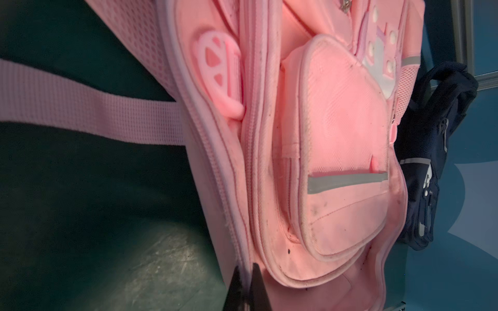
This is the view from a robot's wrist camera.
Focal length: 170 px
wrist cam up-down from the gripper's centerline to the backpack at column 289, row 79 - Up 3.3 in
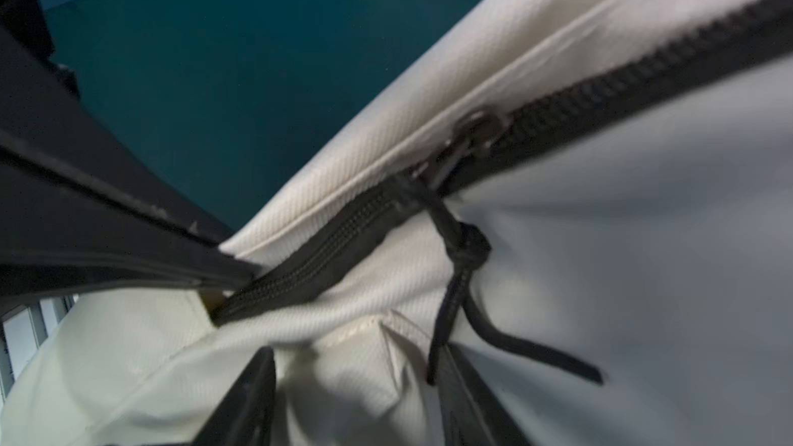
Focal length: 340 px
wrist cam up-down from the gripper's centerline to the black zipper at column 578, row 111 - Up 2.8 in
